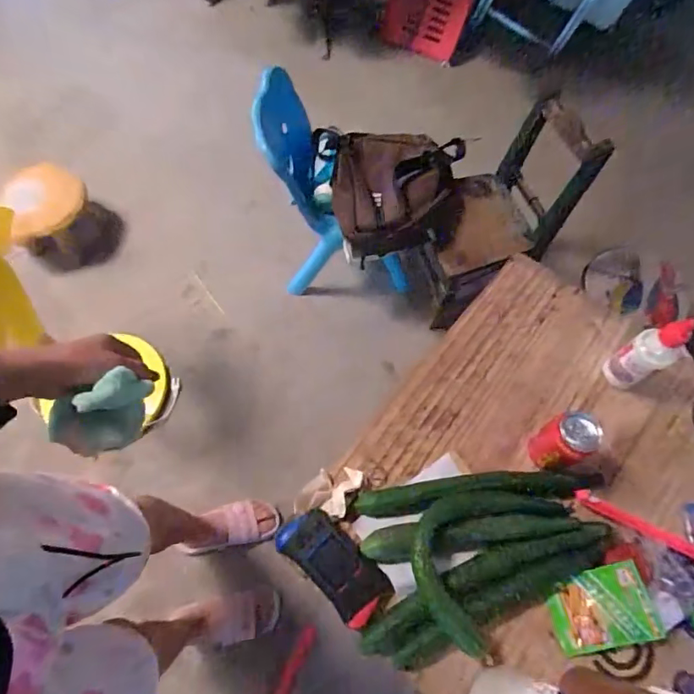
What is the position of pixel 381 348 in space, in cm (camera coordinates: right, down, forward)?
(10.3, 0.4, 146.4)

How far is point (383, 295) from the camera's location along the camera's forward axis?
57.01 inches

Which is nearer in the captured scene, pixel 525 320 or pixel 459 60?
pixel 525 320

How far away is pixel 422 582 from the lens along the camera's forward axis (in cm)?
59.4

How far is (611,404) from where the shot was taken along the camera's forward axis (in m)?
0.768

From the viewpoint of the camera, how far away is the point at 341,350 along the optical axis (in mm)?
1485

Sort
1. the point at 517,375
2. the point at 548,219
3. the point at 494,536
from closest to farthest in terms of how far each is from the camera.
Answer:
the point at 494,536
the point at 517,375
the point at 548,219

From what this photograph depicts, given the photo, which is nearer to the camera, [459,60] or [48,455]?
[48,455]

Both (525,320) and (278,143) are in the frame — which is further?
(278,143)

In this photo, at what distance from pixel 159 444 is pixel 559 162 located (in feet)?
4.214

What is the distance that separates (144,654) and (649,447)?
794mm

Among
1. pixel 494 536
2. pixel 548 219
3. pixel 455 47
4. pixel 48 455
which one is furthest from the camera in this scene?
pixel 455 47

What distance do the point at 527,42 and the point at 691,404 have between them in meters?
1.844

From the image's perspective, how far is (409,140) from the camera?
125.0cm

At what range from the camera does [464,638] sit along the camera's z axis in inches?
23.54

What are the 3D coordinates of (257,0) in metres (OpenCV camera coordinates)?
(-0.384, -1.490, 2.100)

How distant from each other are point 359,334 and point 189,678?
1032 millimetres

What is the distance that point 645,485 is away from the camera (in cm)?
71.2

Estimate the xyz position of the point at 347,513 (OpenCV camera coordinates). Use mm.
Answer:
(1, 237, 696)

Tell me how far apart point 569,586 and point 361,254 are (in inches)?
33.64

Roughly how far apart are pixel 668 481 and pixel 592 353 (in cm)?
21.8

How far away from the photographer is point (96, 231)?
60.83 inches

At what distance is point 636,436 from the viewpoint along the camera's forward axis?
747 mm
